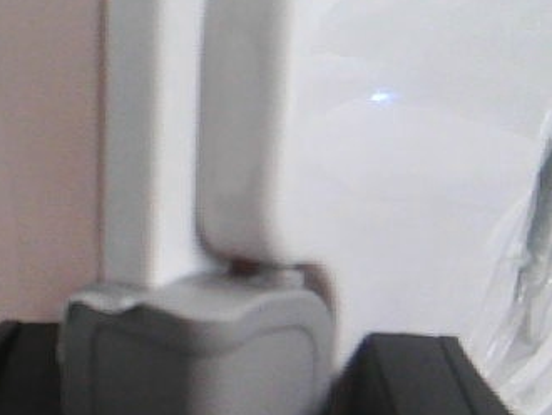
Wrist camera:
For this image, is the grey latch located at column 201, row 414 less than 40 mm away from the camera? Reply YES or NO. NO.
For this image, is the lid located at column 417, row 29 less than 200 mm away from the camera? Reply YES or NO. YES.
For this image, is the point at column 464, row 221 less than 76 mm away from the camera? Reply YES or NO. NO.
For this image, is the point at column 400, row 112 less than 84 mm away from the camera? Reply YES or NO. NO.
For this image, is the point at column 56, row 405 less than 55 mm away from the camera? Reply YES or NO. NO.
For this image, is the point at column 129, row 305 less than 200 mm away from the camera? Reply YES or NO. YES.
